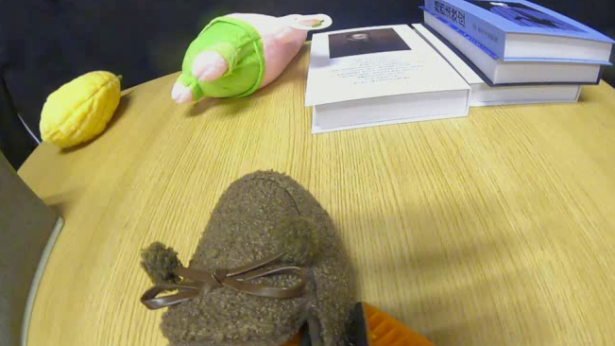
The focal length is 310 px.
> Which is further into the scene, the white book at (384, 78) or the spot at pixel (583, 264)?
My answer is the white book at (384, 78).
